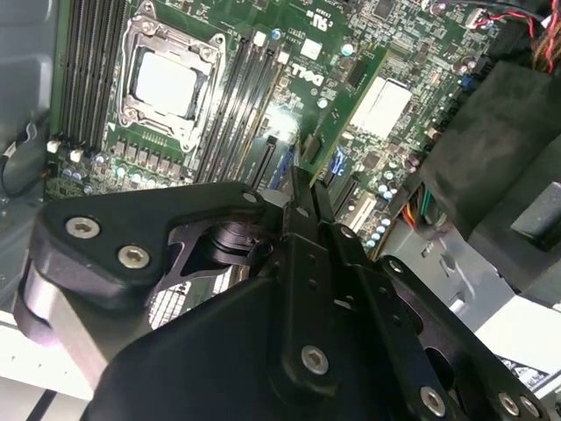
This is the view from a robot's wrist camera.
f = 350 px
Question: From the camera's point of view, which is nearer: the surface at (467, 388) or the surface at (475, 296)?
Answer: The surface at (467, 388)

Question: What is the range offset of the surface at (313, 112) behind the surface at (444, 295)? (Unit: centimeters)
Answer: About 4.9 centimetres

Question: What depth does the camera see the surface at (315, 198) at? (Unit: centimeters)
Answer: About 14.4 centimetres

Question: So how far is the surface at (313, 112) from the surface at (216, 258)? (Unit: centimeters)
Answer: About 20.8 centimetres

